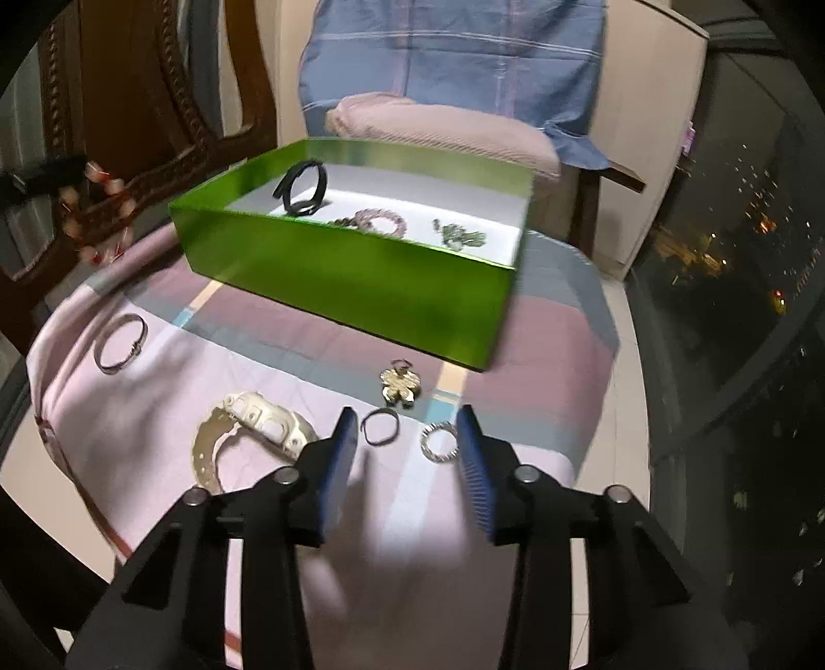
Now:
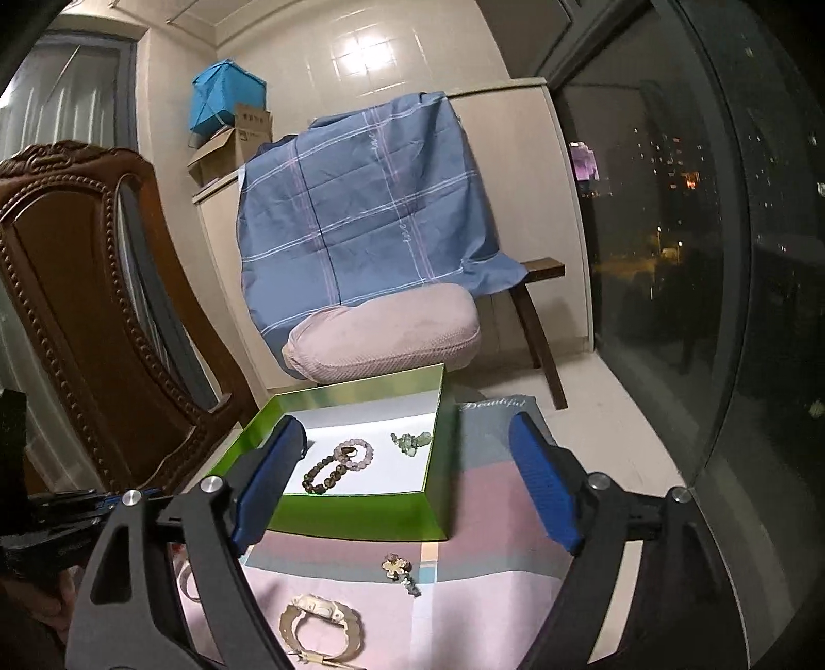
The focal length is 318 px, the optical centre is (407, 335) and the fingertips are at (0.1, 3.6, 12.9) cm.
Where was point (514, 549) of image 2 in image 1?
[570, 421]
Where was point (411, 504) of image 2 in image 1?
[462, 292]
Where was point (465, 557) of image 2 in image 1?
[501, 406]
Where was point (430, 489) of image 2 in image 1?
[511, 278]
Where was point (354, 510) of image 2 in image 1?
[369, 277]
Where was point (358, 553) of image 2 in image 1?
[348, 350]
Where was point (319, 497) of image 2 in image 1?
[334, 231]
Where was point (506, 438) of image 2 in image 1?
[573, 283]
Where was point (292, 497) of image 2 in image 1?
[288, 227]
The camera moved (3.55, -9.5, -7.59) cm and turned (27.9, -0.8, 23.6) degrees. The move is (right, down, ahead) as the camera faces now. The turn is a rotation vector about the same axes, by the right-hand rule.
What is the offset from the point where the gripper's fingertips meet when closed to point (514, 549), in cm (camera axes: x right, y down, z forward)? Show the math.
Same point in image 1: (570, 421)
Lens distortion: large, but it has little effect on this depth
Corrected for the turn = (570, 421) rotated by (-27.9, 0.8, -23.6) degrees = (677, 521)
Disparity in x = 677 - 514 = 163 px
Pixels from centre = 677 - 407 = 270 px
Depth = (focal length * move right - pixels from centre * move ahead) / disparity = (318 * 3.55 - 270 * (-7.59)) / 163 = (1128.9 - (-2049.3)) / 163 = 3178.2 / 163 = 19.5 cm
Right of the camera: about 8.3 cm
Down from the camera: about 16.6 cm
From the fingertips = (right, down, depth) - fingertips = (8.3, 16.6, 19.5) - (0.1, 3.6, 12.9) = (8.2, 13.0, 6.6) cm
Between the fingers? no
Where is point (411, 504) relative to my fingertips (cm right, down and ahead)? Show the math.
Same point in image 1: (462, 292)
Lens distortion: too large to triangulate
Estimated depth: about 22.0 cm
Right of the camera: about 0.3 cm
Down from the camera: about 13.1 cm
From the fingertips = (right, down, depth) - fingertips = (0.3, 13.1, 22.0) - (0.1, 3.6, 12.9) = (0.2, 9.5, 9.1) cm
Between the fingers? no
